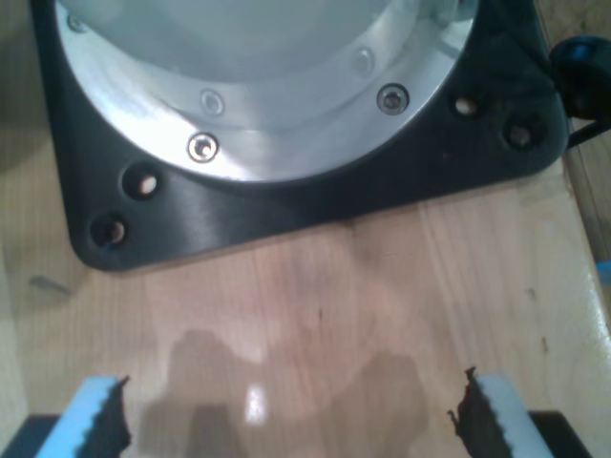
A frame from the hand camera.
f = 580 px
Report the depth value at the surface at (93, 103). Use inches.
6.5 inches.
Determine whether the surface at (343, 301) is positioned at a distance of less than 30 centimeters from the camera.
yep
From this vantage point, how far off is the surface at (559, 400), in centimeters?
16.2 centimeters.
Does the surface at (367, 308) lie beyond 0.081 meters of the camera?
yep
